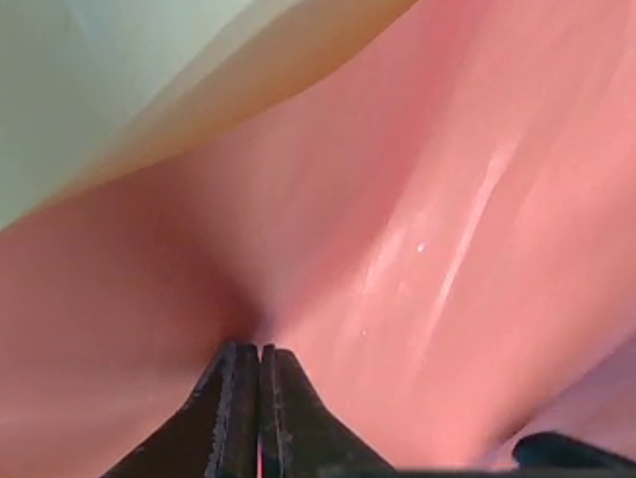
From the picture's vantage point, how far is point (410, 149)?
0.480 ft

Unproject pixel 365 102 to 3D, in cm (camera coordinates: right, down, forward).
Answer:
(0.8, -2.3, 13.1)

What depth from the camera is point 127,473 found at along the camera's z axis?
0.08 meters

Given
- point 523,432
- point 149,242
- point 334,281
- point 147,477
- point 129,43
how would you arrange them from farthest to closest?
point 523,432 > point 334,281 > point 149,242 > point 129,43 > point 147,477

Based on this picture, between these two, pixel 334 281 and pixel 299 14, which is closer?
pixel 299 14

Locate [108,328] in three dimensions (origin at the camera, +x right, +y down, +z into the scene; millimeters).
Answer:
(-36, 15, 128)

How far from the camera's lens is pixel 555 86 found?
0.16 meters

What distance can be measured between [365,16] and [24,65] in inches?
2.08

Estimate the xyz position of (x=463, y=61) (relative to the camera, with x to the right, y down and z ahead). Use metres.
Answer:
(0.026, -0.032, 0.141)

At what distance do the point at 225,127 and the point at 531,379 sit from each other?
0.16 meters

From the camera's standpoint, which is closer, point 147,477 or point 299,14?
point 147,477

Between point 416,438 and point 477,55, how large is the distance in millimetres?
122

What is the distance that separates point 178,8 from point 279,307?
68mm

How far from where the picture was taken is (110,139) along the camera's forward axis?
10.7 cm

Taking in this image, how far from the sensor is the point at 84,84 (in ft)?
0.33

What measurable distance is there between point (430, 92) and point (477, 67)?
1.1 centimetres

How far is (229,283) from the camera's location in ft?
0.45

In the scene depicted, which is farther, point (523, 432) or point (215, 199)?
point (523, 432)

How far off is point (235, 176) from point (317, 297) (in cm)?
4.1

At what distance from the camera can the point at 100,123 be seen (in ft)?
0.34

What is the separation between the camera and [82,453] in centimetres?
14.2

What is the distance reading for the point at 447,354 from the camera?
0.20 metres

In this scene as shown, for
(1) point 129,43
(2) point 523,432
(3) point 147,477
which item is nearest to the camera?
(3) point 147,477
